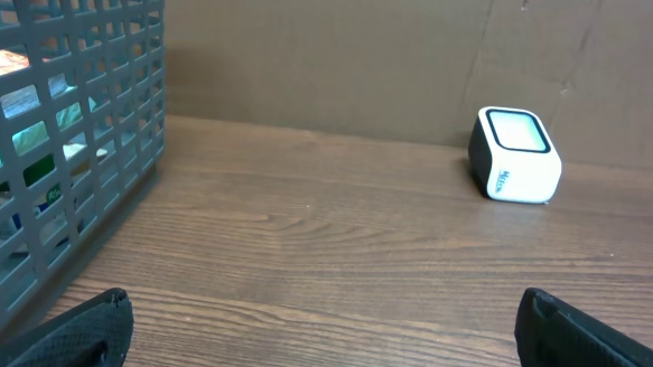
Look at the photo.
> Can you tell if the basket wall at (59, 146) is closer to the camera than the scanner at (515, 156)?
Yes.
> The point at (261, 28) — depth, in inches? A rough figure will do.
22 in.
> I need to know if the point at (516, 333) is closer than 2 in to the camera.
No.
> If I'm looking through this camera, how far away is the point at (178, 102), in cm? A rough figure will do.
63 cm.
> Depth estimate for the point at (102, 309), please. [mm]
82 mm.
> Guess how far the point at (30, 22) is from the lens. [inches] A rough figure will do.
8 in.
